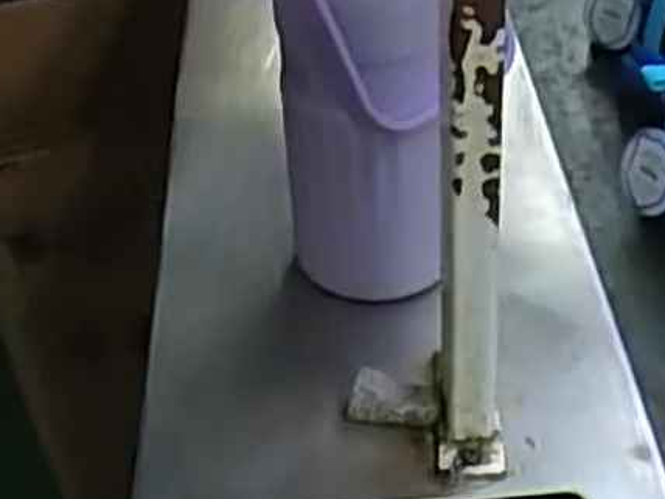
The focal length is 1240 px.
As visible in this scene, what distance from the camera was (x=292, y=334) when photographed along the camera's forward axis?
65.7 centimetres

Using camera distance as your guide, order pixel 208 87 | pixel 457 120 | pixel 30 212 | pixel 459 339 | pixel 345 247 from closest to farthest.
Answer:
pixel 457 120
pixel 459 339
pixel 345 247
pixel 208 87
pixel 30 212

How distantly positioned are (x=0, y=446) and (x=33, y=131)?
0.86m

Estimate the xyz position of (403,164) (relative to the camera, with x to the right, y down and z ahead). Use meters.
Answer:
(0.034, -0.041, 0.587)

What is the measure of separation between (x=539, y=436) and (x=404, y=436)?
0.208 ft

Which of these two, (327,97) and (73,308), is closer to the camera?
(327,97)

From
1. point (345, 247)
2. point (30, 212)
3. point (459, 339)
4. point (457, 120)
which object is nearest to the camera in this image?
point (457, 120)

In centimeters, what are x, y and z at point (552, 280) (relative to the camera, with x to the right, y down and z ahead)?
(12.0, 1.7, 67.7)

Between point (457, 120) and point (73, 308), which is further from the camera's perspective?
point (73, 308)

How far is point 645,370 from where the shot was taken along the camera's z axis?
2.095 feet

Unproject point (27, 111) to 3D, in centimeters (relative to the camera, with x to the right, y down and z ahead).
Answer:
(-29.6, -13.4, 120.6)

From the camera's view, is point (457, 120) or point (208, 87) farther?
point (208, 87)

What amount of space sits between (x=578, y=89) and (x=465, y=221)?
0.39 meters

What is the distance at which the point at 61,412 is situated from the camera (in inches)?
52.88

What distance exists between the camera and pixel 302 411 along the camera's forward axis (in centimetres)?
60.3

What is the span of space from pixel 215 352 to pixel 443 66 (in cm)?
20.4

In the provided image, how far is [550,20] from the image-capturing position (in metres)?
0.95

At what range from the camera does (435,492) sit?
21.64 inches

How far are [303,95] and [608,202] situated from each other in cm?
24.4

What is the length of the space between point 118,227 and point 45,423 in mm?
407

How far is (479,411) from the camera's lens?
0.57 metres

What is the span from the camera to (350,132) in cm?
58.6

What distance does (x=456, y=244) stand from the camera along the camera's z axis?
51.1cm
